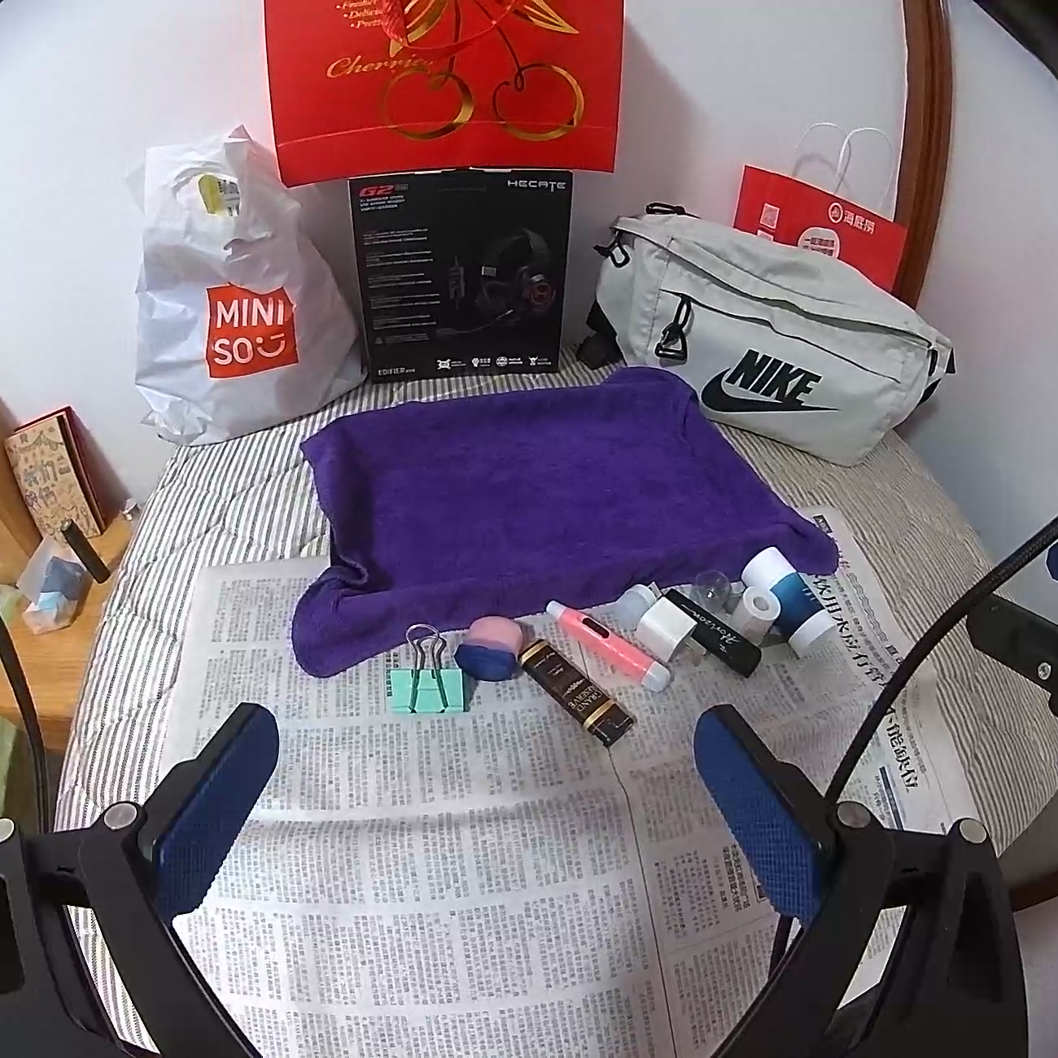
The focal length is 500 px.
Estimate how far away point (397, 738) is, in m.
0.268
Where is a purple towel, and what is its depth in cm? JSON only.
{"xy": [469, 509], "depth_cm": 38.2}
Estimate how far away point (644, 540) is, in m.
0.359
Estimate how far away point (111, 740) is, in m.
0.254
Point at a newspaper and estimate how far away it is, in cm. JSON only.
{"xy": [492, 883], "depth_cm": 21.0}
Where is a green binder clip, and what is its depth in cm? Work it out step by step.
Position in the image: (424, 688)
Edges: (391, 668), (459, 668)
Size in pixels = 459 − 391 = 68 px
Actual size ≈ 3.9 cm
Distance from the camera = focal length × actual size / size in pixels = 500 × 3.9 / 68 = 28.7 cm
